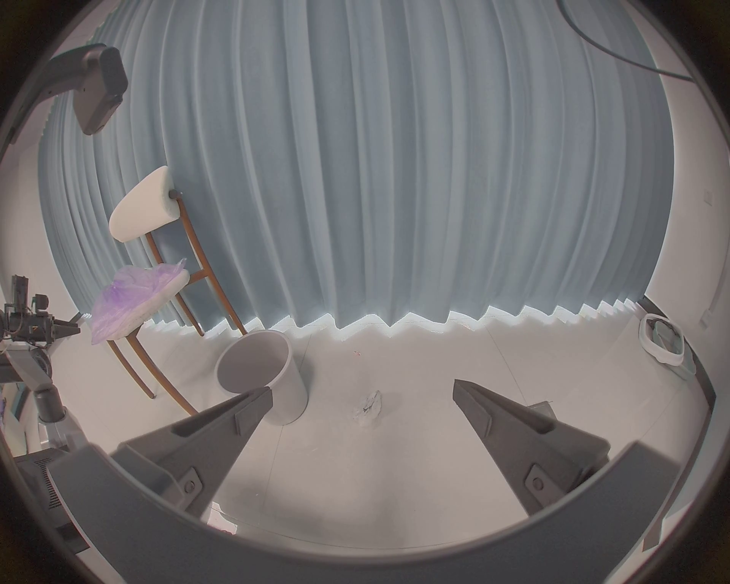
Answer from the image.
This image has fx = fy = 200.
Of the point at [350, 433] and the point at [514, 372], which one is farther from the camera? the point at [514, 372]
is the point at [368, 251] nearer to camera compared to the point at [296, 185] no
Looking at this photo, what's the depth of the point at [315, 286]? No need to be exact. Looks like 33 inches.
